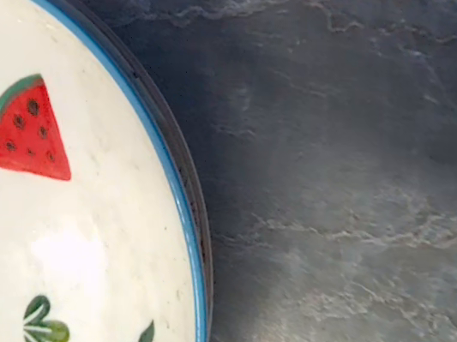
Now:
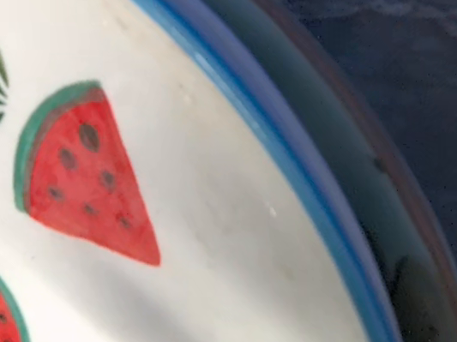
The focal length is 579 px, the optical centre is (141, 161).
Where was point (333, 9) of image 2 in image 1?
[122, 21]
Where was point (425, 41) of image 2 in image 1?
[165, 31]
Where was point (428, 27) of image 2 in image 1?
[165, 24]
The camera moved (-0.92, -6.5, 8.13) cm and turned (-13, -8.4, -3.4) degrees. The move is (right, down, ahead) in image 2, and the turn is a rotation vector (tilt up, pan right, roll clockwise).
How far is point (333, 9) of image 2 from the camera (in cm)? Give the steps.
Same point in image 1: (122, 21)
Lens distortion: small, but non-square pixels can throw off triangulation
Estimated depth ≈ 10.8 cm
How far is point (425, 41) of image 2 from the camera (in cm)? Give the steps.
Same point in image 1: (165, 31)
Lens distortion: small, but non-square pixels can throw off triangulation
Estimated depth ≈ 10.1 cm
